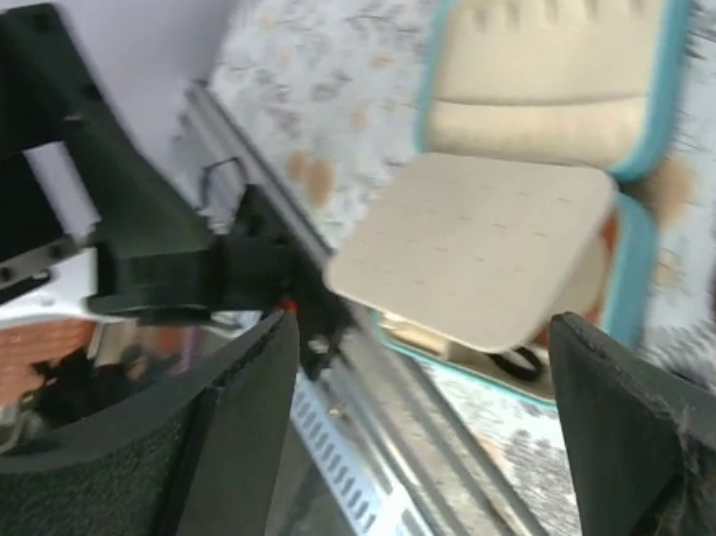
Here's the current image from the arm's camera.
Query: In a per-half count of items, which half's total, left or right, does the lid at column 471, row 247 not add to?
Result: left
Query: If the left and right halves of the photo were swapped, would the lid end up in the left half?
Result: yes
